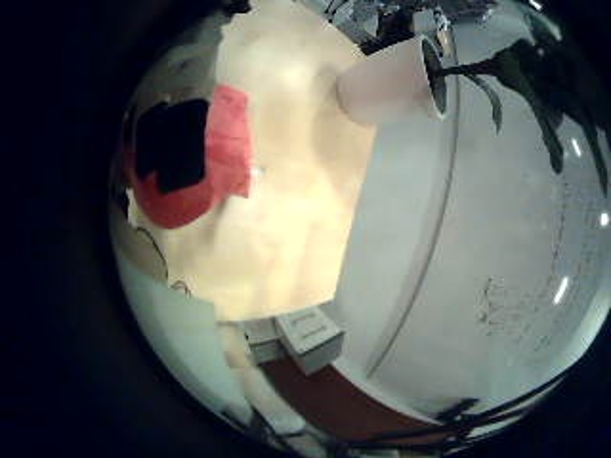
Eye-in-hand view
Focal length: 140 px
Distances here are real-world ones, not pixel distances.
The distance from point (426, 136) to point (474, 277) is 31.2 in.
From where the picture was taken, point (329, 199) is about 13.4 in away.
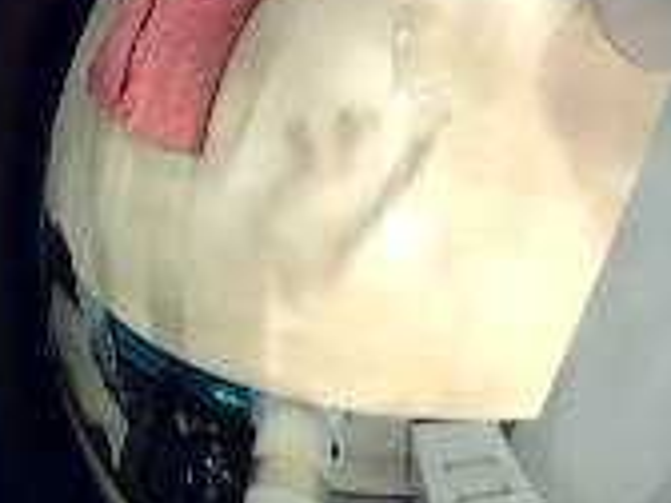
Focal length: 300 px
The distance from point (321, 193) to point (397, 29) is 6.7 in.
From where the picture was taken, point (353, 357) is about 14.4 in away.
